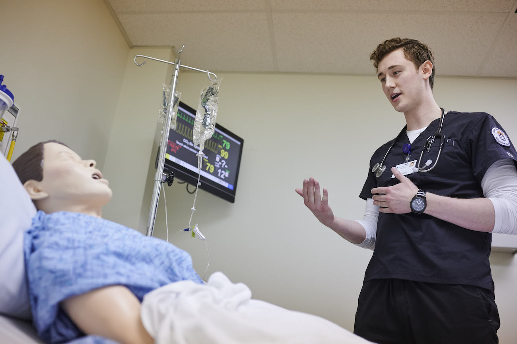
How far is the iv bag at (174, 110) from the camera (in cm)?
249.0
